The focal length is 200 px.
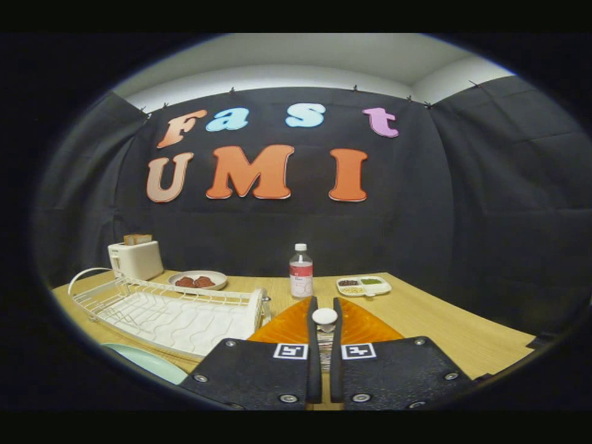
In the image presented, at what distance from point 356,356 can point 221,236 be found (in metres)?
0.789

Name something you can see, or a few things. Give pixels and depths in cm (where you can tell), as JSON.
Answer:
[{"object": "white spoon handle", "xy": [324, 316]}, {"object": "dish rack", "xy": [178, 312], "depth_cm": 35.8}, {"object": "pale plate", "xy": [150, 364]}]

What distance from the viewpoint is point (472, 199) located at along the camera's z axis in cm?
64.5

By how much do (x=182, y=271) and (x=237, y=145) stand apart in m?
0.670

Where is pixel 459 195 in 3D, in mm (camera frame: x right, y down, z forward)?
(763, -155, 716)

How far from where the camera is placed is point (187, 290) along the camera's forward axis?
0.391m

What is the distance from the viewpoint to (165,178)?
805mm

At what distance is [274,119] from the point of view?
82.1cm

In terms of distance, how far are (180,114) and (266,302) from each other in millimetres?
1174

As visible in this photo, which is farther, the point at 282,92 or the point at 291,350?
the point at 282,92

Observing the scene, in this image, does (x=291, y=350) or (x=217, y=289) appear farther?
(x=217, y=289)

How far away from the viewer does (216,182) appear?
79.6 cm

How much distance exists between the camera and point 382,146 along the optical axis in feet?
2.639

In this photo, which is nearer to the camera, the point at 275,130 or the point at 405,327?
the point at 405,327

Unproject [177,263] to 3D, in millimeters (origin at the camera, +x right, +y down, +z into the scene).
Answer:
(-535, 202, 772)

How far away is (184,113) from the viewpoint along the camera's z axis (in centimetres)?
84.2

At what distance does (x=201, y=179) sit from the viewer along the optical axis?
0.799m

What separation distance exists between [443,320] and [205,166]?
1011 millimetres
